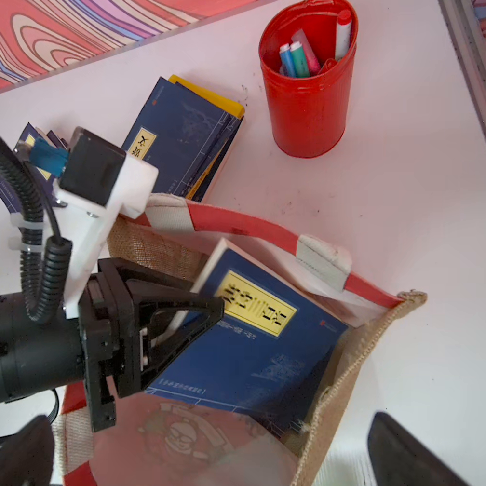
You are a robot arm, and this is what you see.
1. How far must the fingertips go to be at the canvas bag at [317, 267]? Reply in plain English.
About 0.174 m straight-line.
2. left/right distance from the fingertips to the navy book at [252, 367]
Reply in plain English.
Should be 0.037 m right.
3. How far does the hand need to go straight ahead to be even with the navy book at [252, 367]? Reply in plain English.
0.173 m.
